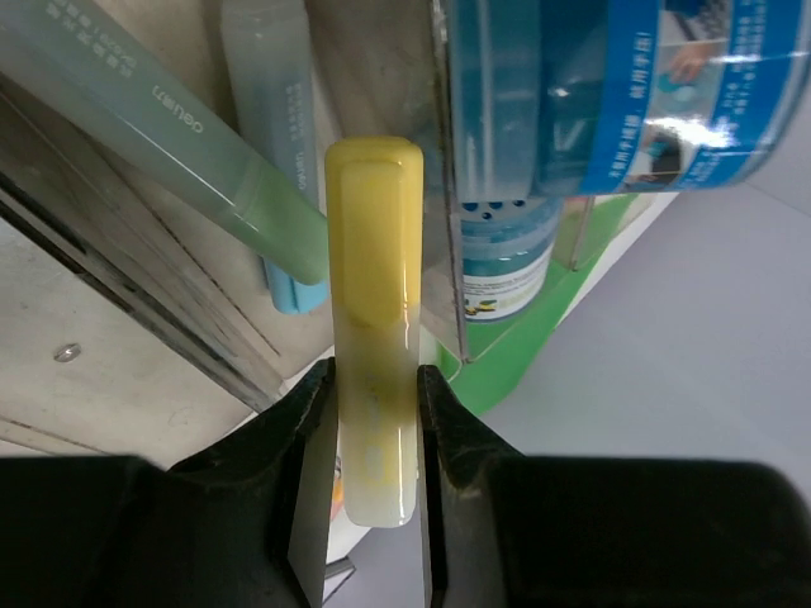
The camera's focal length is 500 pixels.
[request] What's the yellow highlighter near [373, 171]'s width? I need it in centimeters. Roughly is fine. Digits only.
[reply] 2
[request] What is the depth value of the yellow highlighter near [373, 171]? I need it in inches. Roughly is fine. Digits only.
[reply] 4
